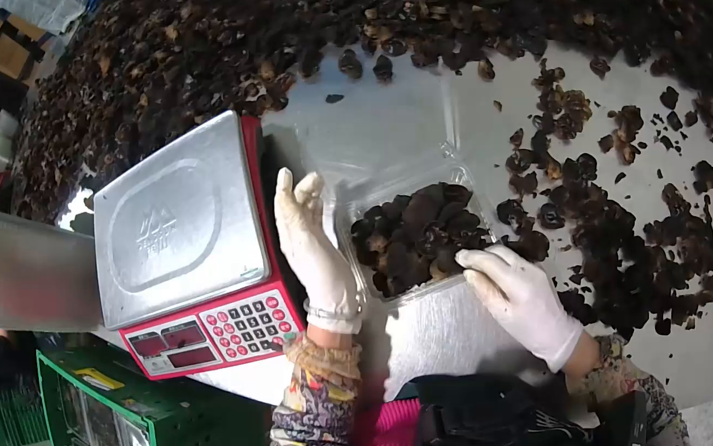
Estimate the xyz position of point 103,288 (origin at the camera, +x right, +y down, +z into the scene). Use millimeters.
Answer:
(-373, 94, 383)

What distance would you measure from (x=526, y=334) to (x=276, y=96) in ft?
1.533

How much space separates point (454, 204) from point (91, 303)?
71.5 centimetres

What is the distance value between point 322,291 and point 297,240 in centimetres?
5.4

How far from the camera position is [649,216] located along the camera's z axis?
34.7 centimetres

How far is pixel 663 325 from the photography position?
30.3 centimetres

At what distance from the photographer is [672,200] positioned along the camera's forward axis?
1.080ft

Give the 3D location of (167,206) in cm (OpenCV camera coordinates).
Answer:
(-24.2, -2.2, 38.3)

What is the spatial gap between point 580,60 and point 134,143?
800 mm

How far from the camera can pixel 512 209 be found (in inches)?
15.19

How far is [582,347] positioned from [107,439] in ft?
2.440

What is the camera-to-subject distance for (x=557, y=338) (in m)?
0.255

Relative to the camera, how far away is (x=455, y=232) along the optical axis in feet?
1.254

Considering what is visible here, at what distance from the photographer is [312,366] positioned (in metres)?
0.305

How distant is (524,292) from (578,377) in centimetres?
11.1

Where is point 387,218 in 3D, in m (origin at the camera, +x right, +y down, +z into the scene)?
(0.035, -0.005, 0.378)

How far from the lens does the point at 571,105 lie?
0.397 m

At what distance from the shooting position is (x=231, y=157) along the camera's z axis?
14.78 inches
